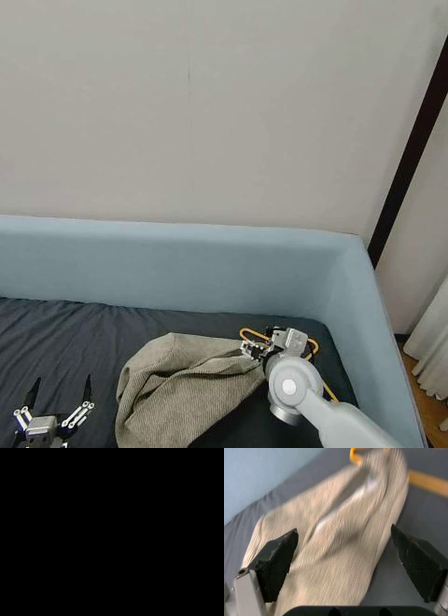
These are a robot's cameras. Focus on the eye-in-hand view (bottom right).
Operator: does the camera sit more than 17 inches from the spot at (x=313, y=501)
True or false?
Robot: False.
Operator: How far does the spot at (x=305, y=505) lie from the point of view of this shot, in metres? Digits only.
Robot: 0.290
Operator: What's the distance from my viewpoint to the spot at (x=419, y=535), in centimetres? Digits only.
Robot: 19.8
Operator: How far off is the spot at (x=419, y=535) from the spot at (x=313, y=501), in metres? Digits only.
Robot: 0.228
